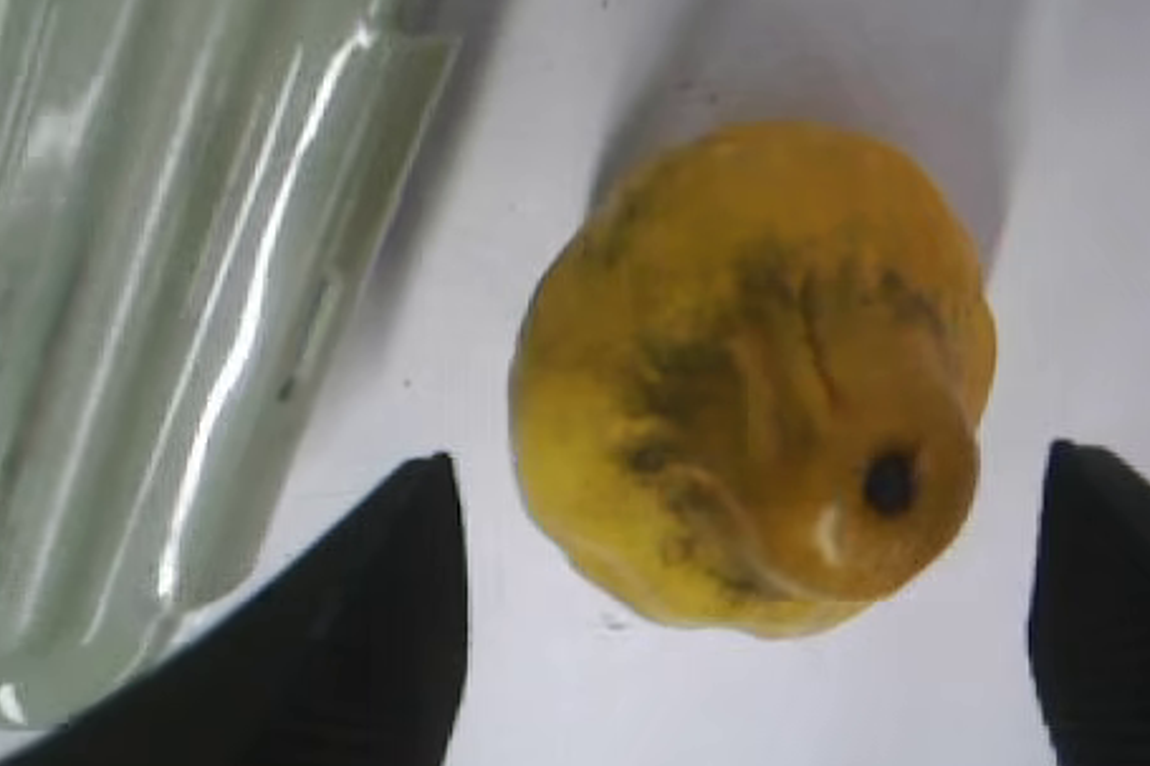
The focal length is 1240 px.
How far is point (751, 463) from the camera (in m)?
0.128
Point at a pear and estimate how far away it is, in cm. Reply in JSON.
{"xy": [741, 385], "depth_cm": 13.4}
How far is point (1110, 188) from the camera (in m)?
0.203
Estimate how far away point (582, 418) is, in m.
0.151
